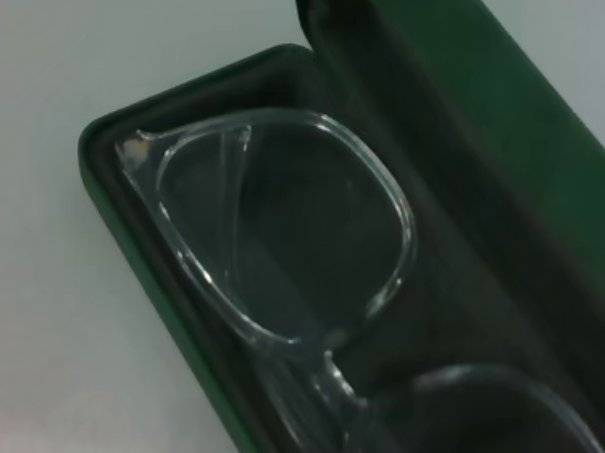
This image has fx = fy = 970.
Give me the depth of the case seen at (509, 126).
Roughly 0.168 m from the viewpoint.
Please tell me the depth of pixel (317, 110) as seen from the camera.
About 0.237 m.
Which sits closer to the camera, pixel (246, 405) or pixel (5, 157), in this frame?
Looks like pixel (246, 405).
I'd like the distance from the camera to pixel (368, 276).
Somewhere near 0.221 m.
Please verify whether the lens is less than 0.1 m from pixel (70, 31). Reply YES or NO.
NO
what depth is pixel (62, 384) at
Looks like 0.216 m.
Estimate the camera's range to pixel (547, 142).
I'd say 0.166 m.
